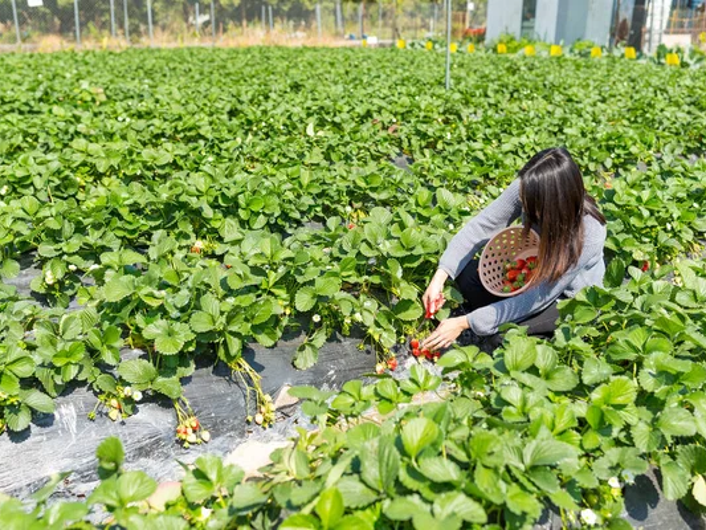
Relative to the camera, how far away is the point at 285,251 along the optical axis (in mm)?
2680

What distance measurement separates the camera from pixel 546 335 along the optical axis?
293 cm

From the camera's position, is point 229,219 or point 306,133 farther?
point 306,133

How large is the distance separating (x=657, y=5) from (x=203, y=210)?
1875 cm

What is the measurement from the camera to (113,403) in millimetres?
2379

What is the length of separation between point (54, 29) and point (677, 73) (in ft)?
63.4

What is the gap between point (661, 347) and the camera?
6.91 ft

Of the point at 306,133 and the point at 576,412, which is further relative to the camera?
the point at 306,133

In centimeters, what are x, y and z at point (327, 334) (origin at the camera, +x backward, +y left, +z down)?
(-281, 10, 27)

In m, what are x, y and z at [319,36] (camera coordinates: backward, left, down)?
(-28.49, 1.31, -9.04)

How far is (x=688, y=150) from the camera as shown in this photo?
6074mm

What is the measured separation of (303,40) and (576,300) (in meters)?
25.8

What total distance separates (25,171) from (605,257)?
305 centimetres

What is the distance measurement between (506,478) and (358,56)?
13774 mm

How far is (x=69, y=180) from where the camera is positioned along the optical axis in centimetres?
399

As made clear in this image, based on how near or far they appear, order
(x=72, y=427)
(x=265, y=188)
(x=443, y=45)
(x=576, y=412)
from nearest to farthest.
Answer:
(x=576, y=412) → (x=72, y=427) → (x=265, y=188) → (x=443, y=45)

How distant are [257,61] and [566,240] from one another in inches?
425

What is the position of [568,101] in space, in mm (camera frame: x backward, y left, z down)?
(-7857, -2357, -1786)

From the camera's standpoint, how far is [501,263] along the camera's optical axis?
10.3ft

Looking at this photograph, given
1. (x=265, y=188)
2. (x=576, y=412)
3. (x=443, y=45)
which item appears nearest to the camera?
(x=576, y=412)

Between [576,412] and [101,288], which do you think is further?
[101,288]

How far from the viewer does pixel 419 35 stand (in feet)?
116

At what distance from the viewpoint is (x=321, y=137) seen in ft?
17.7
